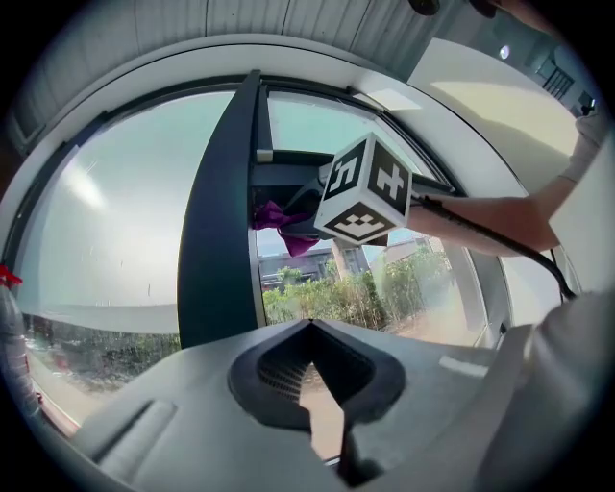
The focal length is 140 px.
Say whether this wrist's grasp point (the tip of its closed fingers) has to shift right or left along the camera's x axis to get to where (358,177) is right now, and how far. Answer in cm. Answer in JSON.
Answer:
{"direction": "right", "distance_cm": 2.7}

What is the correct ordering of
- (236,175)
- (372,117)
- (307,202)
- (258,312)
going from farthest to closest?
(372,117) → (307,202) → (236,175) → (258,312)

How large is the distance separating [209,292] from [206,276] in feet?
0.052

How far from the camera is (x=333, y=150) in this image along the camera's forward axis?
433 millimetres

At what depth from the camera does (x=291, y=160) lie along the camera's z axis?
0.907ft

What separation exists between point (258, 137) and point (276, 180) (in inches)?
5.10

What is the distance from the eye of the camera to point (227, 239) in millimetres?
137

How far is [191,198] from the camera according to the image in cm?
14.6

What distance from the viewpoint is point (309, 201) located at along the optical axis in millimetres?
247

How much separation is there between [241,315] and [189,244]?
9.1cm

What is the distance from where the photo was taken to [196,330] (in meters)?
0.099

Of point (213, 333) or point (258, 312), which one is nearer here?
point (213, 333)

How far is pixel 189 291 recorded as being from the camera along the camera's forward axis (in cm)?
10.9

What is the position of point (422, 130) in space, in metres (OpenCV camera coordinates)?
(0.657, -0.696, 0.593)

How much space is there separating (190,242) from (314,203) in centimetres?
19.3

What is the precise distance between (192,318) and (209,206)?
4.79 inches

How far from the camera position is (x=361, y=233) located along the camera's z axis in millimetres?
136

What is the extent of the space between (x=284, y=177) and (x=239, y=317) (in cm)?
24.1

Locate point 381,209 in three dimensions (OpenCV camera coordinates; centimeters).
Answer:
(5.2, -2.8, 10.0)

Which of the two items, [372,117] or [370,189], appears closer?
[370,189]

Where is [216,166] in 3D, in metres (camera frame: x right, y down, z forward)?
(-0.137, -0.117, 0.173)

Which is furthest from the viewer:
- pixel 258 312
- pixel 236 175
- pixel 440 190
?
pixel 440 190

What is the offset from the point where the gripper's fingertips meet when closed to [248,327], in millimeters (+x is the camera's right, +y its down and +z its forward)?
(-63, 16, 2)

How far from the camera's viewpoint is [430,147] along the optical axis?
58.0cm

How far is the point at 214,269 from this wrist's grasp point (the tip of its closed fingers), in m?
0.106

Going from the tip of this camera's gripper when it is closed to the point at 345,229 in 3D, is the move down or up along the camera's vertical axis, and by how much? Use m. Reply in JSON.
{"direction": "up", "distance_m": 0.071}
